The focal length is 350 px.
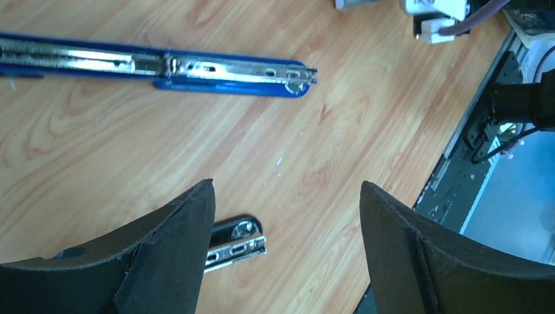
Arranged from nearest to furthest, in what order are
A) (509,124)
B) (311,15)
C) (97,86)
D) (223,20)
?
(97,86) < (223,20) < (311,15) < (509,124)

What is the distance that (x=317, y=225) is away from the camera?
0.383 metres

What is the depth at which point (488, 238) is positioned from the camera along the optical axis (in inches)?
22.93

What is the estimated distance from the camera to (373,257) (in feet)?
0.408

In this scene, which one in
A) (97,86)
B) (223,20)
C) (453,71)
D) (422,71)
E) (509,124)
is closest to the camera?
(97,86)

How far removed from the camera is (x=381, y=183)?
1.420ft

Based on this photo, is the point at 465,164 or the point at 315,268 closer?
the point at 315,268

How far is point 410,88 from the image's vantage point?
0.447 m

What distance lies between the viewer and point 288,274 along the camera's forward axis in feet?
1.208

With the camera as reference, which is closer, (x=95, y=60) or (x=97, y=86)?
(x=95, y=60)

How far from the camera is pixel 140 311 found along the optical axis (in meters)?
0.075

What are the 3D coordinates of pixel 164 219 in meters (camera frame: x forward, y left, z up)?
(0.099, 0.032, -0.017)

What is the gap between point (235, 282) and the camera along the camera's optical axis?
1.099 ft

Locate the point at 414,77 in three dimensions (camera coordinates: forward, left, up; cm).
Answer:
(45.0, -18.3, 10.6)

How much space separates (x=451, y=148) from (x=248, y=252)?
363 mm

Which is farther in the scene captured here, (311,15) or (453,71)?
(453,71)

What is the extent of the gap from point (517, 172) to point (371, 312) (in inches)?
16.08

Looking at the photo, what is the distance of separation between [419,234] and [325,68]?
0.304 m

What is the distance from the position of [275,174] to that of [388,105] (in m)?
0.183

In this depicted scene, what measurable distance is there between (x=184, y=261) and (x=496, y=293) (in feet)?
0.269

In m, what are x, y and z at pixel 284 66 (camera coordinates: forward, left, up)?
(0.306, -0.007, 0.081)

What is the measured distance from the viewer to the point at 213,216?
5.84 inches

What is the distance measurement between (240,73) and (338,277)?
0.868ft
